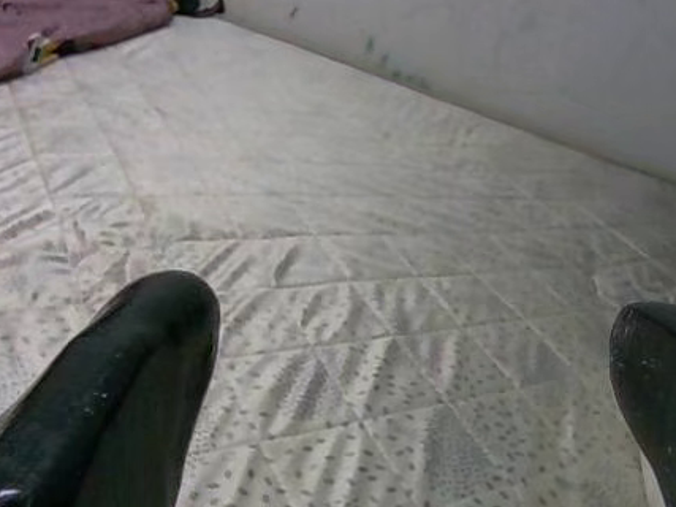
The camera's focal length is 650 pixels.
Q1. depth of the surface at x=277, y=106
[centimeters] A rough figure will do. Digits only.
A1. 110

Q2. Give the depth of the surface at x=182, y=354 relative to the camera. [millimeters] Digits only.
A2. 88

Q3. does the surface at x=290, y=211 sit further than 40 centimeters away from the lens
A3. yes

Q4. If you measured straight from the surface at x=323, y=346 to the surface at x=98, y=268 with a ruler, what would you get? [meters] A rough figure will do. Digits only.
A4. 0.23

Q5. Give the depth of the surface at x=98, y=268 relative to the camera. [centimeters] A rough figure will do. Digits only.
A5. 64

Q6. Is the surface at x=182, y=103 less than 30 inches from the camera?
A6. no

